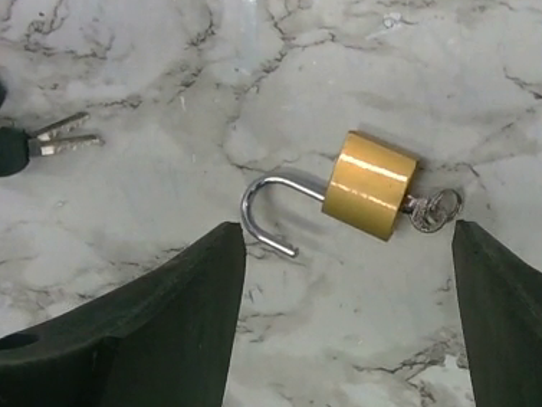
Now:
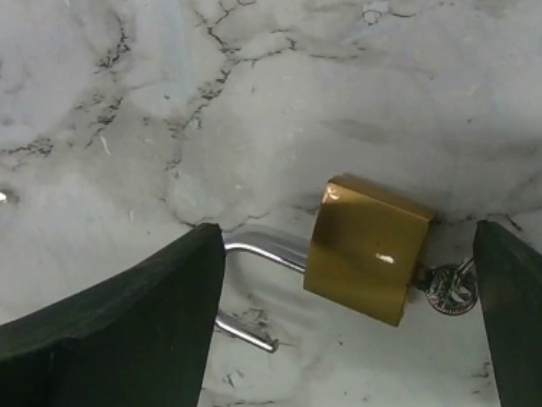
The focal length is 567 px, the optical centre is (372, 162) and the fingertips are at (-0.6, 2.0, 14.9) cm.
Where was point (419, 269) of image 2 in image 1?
[405, 200]
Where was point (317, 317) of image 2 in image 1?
[326, 240]
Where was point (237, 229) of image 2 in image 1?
[274, 170]
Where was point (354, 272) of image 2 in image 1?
[358, 204]
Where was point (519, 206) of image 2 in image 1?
[479, 158]
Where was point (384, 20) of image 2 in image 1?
[397, 25]
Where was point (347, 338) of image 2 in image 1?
[346, 257]
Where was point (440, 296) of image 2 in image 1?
[419, 218]
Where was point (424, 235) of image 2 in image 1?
[411, 177]
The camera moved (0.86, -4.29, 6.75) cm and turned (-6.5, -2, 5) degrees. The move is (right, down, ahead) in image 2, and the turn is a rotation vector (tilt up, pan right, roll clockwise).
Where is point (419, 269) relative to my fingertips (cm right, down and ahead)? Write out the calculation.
In image 1: (405, 200)
Lens distortion: small
Without the rotation = (405, 200) rotated by (6.5, 2, -5) degrees = (425, 132)
Parallax in y = 132 − 269 = -137 px
Pixels from centre = 132 − 162 = -30 px
Depth = (focal length × move down − pixels from centre × move ahead) / parallax = (567 × (-4.29) − (-30) × 6.75) / (-137) = (-2432.43 − (-202.5)) / (-137) = -2229.93 / (-137) = 16.3 cm
Right of the camera = (x − centre x) × depth / focal length = (419 − 372) × 16.3 / 567 = 1.4 cm
Down from the camera = (y − centre y) × depth / focal length = (269 − 162) × 16.3 / 567 = 3.1 cm
Offset = (right, down, depth) − fingertips = (1.4, 3.1, 16.3) − (-0.6, 2.0, 14.9) = (2.0, 1.1, 1.4) cm
Between the fingers? no
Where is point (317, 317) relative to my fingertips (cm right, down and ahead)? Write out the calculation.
In image 1: (326, 240)
Lens distortion: small
Without the rotation = (326, 240) rotated by (6.5, 2, -5) degrees = (350, 178)
Parallax in y = 178 − 317 = -139 px
Pixels from centre = 178 − 162 = 16 px
Depth = (focal length × move down − pixels from centre × move ahead) / parallax = (567 × (-4.29) − 16 × 6.75) / (-139) = (-2432.43 − 108) / (-139) = -2540.43 / (-139) = 18.3 cm
Right of the camera = (x − centre x) × depth / focal length = (317 − 372) × 18.3 / 567 = -1.8 cm
Down from the camera = (y − centre y) × depth / focal length = (317 − 162) × 18.3 / 567 = 5.0 cm
Offset = (right, down, depth) − fingertips = (-1.8, 5.0, 18.3) − (-0.6, 2.0, 14.9) = (-1.2, 3.0, 3.4) cm
Between the fingers? no
